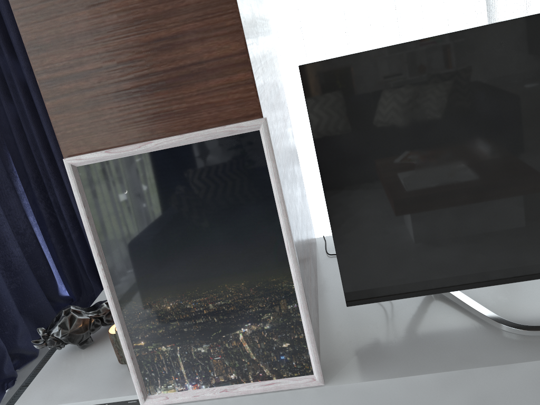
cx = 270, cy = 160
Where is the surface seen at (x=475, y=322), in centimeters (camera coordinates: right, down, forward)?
(57, 45, 129)

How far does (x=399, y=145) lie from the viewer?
1.21 m

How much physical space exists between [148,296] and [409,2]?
6.47 feet

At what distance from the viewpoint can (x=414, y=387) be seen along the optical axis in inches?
45.9

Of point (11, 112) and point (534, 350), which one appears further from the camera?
point (11, 112)

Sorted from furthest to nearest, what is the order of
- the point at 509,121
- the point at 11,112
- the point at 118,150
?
the point at 11,112 → the point at 509,121 → the point at 118,150

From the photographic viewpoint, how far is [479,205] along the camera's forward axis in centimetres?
123

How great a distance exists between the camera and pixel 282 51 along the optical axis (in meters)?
2.49

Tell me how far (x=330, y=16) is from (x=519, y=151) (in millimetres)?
1505

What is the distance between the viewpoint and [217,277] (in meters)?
1.16

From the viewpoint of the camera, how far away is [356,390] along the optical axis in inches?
46.5

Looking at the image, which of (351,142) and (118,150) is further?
(351,142)

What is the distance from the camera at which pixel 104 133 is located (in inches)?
43.4

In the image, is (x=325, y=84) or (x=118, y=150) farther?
(x=325, y=84)

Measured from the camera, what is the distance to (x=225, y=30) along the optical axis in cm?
101

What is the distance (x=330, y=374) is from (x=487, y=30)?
37.4 inches

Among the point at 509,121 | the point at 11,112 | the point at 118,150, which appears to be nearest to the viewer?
the point at 118,150

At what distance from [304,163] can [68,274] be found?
160 cm

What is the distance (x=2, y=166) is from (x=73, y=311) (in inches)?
54.2

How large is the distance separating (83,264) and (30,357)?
0.55 metres

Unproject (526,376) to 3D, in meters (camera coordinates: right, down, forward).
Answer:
(0.62, 0.52, 1.13)

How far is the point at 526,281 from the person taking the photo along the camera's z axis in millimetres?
1417

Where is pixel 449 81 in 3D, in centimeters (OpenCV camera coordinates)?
(44, -20, 115)
